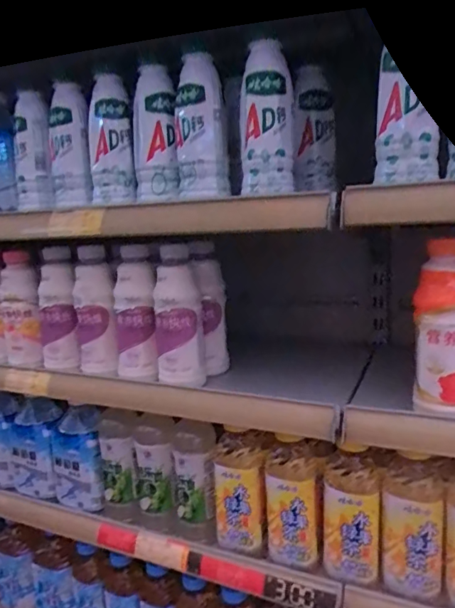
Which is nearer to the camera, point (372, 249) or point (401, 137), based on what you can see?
point (401, 137)

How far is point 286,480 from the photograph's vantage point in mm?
608

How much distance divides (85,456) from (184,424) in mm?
183

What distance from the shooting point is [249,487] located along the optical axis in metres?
0.628

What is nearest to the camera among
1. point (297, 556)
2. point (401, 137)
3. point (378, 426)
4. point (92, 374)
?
point (401, 137)

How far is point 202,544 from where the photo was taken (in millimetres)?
684

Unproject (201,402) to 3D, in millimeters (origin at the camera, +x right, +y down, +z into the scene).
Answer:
(-33, 126, 610)

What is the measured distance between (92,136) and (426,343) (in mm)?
514

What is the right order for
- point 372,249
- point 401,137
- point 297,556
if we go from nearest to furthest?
1. point 401,137
2. point 297,556
3. point 372,249

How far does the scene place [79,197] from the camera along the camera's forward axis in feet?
2.233

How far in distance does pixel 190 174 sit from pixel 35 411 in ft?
1.697

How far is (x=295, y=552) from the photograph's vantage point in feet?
2.027

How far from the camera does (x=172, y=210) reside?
0.609 meters

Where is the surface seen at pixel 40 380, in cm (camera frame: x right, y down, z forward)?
(-28.1, 11.5, 71.8)

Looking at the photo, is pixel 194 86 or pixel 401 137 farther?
pixel 194 86

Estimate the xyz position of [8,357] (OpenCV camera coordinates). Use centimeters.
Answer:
(-35.0, 8.6, 76.3)

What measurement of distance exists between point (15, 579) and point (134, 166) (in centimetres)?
77.7

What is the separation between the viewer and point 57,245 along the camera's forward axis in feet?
2.216

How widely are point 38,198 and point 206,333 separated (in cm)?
31.1

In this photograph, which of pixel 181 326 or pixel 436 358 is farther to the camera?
pixel 181 326

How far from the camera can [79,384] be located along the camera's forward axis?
692 millimetres

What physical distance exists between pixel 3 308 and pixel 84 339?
162 millimetres

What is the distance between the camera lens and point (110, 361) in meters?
0.690
